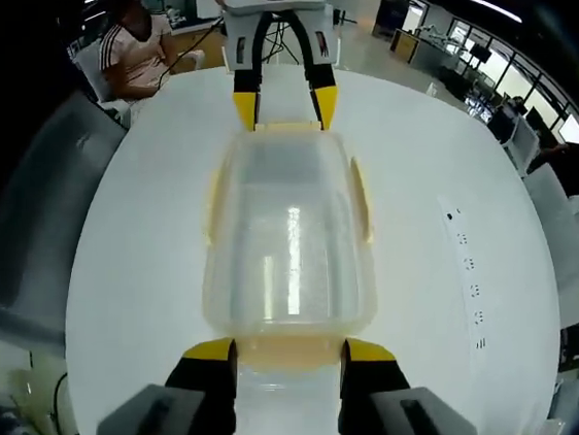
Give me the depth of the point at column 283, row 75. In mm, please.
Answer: about 463mm
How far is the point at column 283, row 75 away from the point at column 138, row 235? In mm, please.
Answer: about 481mm
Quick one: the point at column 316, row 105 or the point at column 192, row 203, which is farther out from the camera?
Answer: the point at column 192, row 203
